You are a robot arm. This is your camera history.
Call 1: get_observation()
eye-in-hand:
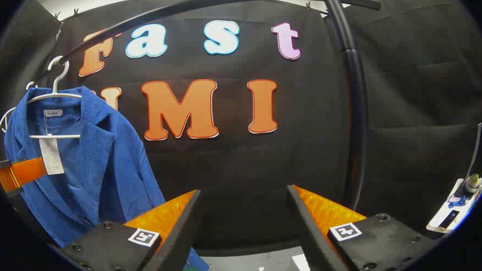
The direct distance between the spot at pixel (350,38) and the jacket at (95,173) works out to 47.2 cm.
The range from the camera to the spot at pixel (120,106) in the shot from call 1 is 75.2 cm.
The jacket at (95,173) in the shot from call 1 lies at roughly 26.6 cm from the camera.
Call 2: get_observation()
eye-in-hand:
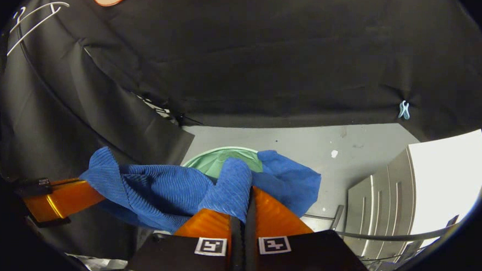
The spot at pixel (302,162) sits 97.8 cm from the camera.
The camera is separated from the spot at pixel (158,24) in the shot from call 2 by 51.9 cm.
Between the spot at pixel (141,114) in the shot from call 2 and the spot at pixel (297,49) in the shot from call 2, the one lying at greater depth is the spot at pixel (141,114) in the shot from call 2.
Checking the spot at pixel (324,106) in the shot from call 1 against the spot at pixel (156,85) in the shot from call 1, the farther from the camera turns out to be the spot at pixel (324,106) in the shot from call 1.
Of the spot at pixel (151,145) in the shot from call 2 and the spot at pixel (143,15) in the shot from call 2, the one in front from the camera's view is the spot at pixel (143,15) in the shot from call 2.
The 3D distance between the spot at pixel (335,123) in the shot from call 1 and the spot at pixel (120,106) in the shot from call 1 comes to 130.7 cm.
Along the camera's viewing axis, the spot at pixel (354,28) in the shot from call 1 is 83.2 cm out.
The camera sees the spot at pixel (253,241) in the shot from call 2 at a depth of 8.2 cm.
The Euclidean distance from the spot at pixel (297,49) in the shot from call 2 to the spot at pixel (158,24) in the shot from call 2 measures 60.4 cm.
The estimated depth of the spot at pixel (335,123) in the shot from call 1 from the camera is 106.1 cm.
